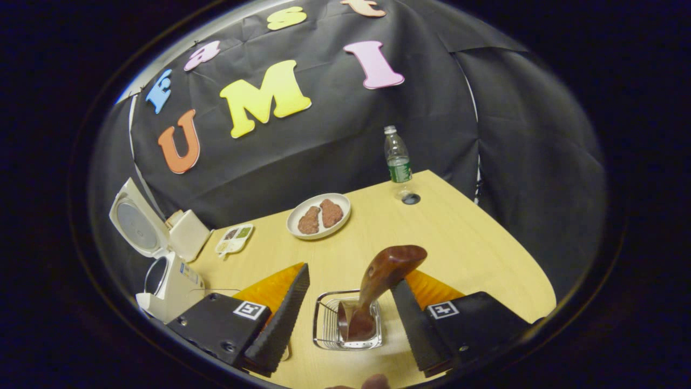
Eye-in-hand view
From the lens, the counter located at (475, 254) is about 0.24 meters away.
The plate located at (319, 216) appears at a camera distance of 0.52 meters.
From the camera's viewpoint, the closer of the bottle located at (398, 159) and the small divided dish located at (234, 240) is the bottle.
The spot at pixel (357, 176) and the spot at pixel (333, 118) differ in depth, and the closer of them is the spot at pixel (333, 118).
